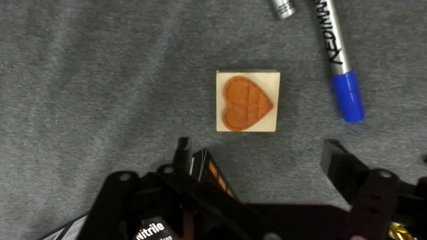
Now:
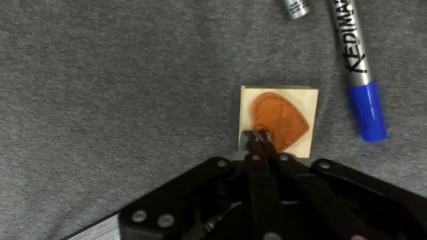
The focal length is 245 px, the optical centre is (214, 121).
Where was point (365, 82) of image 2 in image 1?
[344, 71]
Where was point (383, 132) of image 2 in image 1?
[361, 113]
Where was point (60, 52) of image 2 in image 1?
[82, 52]
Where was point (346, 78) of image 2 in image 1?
[329, 68]
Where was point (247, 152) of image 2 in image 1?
on the gripper
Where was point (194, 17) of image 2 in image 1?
[192, 16]
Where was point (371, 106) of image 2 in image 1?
[350, 91]
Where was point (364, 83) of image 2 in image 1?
[342, 72]
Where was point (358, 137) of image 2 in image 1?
[342, 118]
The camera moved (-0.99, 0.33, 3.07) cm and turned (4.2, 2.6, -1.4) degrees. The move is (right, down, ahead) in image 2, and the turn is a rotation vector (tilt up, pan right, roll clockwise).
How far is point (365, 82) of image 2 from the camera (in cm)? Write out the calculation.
Match in image 1: (344, 71)
Lens distortion: small
Without the rotation = (344, 71) rotated by (-4.2, -2.6, 1.4) degrees = (330, 93)
Parallax in x = 330 − 365 = -35 px
Pixels from centre = 330 − 214 = 116 px
Depth = (focal length × move right − pixels from centre × move ahead) ÷ parallax = (245 × (-0.99) − 116 × 3.07) ÷ (-35) = (-242.55 − 356.12) ÷ (-35) = -598.67 ÷ (-35) = 17.1 cm
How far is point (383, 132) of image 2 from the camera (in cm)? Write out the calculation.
Match in image 1: (361, 113)
Lens distortion: small
Without the rotation = (361, 113) rotated by (-4.2, -2.6, 1.4) degrees = (346, 134)
Parallax in x = 346 − 383 = -37 px
Pixels from centre = 346 − 214 = 132 px
Depth = (focal length × move right − pixels from centre × move ahead) ÷ parallax = (245 × (-0.99) − 132 × 3.07) ÷ (-37) = (-242.55 − 405.24) ÷ (-37) = -647.79 ÷ (-37) = 17.5 cm
